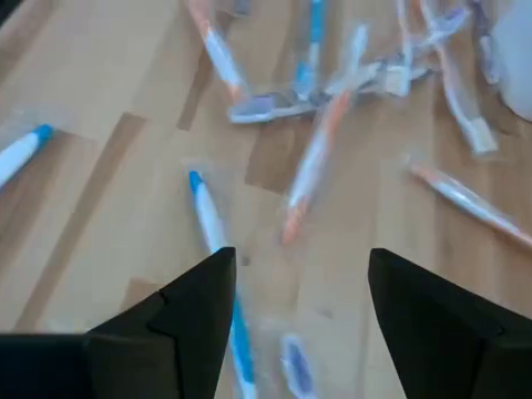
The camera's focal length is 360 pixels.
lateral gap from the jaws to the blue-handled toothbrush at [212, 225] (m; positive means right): -0.043
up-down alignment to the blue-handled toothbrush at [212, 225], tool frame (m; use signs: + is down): 0.029
